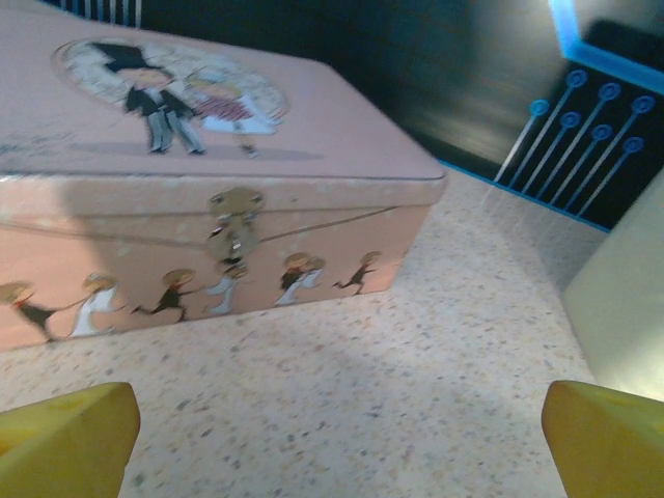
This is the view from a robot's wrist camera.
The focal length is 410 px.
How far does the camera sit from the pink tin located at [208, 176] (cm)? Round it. 15
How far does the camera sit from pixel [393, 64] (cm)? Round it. 47
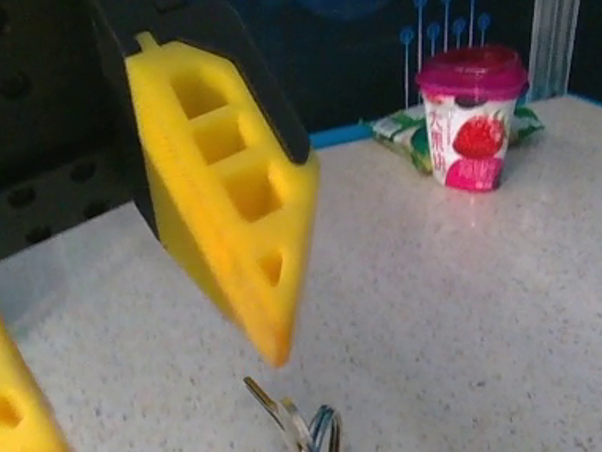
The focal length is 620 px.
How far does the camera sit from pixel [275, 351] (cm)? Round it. 11
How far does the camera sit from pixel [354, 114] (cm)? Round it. 78
